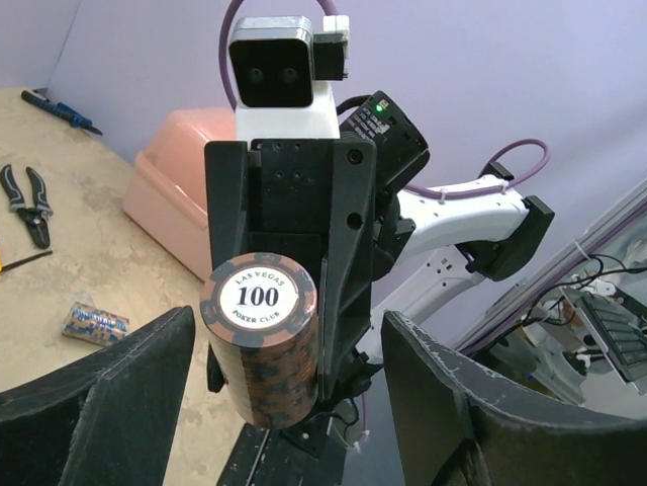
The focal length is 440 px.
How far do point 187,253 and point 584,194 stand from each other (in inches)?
27.67

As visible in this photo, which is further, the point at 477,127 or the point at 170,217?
the point at 477,127

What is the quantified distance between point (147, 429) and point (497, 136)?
31.33 inches

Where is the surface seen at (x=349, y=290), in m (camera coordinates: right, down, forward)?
(0.012, 0.022, 0.210)

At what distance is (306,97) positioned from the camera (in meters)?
0.240

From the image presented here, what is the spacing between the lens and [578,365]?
4.634ft

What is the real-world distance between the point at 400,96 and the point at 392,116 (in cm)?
52.4

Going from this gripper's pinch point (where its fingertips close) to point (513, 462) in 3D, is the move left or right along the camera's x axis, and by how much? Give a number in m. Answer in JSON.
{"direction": "right", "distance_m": 0.037}

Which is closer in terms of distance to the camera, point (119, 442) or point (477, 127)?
point (119, 442)

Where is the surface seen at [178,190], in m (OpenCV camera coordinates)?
(-0.232, -0.083, 0.689)

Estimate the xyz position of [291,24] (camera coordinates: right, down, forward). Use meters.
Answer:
(-0.016, -0.110, 0.220)

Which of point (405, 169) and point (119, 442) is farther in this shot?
point (405, 169)

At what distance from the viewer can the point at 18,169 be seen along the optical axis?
0.671m

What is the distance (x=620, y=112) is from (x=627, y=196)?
0.145 meters

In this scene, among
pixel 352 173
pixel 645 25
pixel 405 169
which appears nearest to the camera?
pixel 352 173

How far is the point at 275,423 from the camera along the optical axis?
0.181 metres

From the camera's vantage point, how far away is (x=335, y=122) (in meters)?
0.248

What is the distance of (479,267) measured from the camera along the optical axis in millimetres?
542

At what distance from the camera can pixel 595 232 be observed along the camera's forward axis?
31.15 inches

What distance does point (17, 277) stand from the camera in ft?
1.755

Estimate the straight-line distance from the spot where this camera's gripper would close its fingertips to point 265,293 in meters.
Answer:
0.011

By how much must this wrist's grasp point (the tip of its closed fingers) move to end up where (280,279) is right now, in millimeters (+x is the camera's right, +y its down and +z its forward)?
(-3, -12, 5)

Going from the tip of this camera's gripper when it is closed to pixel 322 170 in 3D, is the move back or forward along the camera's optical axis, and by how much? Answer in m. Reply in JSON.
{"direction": "forward", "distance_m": 0.085}

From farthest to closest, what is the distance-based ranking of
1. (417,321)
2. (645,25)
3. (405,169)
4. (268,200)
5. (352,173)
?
(645,25) → (417,321) → (405,169) → (268,200) → (352,173)

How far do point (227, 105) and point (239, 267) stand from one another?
0.762 meters

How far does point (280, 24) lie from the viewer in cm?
22.1

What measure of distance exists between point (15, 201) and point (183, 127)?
0.265m
